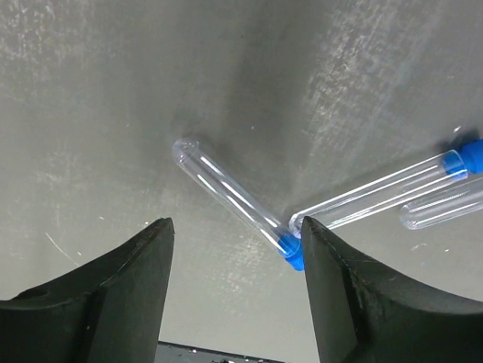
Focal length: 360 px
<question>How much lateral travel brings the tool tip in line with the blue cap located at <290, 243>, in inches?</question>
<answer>right: 1 inch</answer>
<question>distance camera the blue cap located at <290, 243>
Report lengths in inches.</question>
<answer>7 inches</answer>
